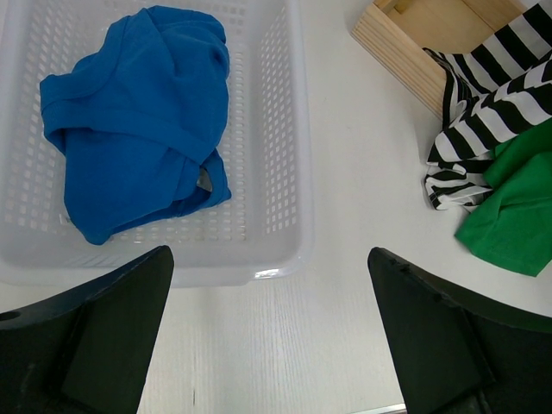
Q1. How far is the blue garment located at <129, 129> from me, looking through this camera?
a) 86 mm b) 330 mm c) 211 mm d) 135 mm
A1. b)

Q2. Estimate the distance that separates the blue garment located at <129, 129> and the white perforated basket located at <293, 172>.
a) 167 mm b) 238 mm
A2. a)

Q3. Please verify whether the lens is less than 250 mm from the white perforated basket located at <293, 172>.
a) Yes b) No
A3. b)

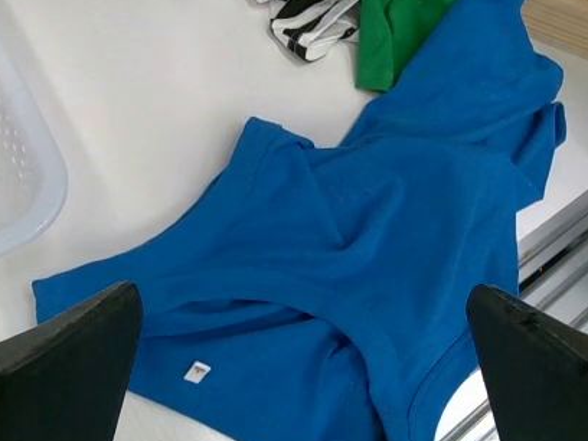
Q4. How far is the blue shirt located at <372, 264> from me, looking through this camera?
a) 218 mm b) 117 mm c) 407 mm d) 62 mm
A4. c)

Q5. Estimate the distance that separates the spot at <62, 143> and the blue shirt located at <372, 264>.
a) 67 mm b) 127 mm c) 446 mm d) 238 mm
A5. d)

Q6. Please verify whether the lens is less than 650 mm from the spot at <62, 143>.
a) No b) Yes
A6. b)

